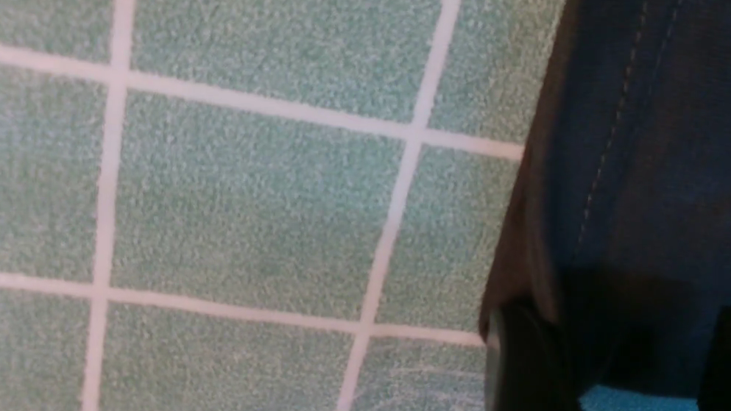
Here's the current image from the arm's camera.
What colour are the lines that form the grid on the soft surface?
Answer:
The grid lines are a pale pinkish white.
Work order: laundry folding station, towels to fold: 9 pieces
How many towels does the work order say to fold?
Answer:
The work order says to fold 9 pieces.
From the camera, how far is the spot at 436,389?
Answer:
That's 13.5 cm.
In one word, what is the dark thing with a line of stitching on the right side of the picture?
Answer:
Fabric
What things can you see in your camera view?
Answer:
I can see a green surface with a pale grid pattern, a dark piece of stitched fabric, and dark gripper fingers at the bottom edge.
